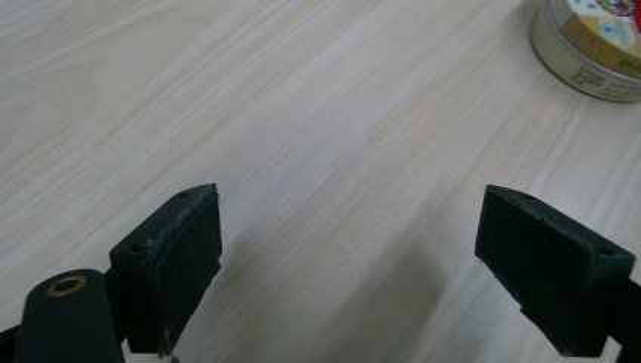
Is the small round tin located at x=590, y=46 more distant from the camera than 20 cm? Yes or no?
no
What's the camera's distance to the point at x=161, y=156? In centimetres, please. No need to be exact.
13 cm
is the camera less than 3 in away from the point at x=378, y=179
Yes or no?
no
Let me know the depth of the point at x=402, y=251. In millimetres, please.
118 mm
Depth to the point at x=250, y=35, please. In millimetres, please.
153 mm
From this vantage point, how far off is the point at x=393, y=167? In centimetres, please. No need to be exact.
13 cm
